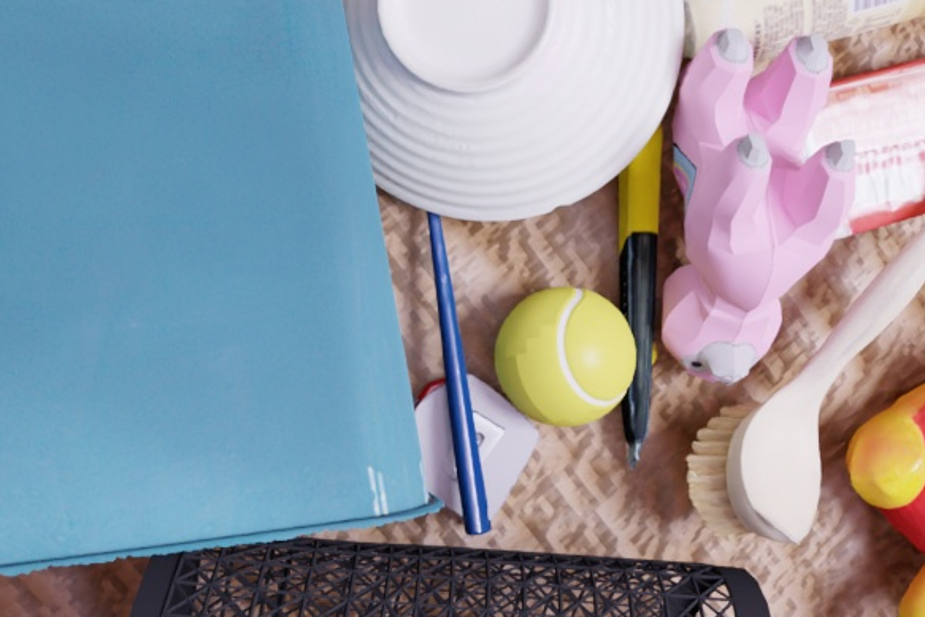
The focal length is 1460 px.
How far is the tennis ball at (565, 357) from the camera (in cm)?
67.6
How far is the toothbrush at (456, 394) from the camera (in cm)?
67.1
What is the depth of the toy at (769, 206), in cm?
67.4
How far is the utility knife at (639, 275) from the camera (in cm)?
70.4
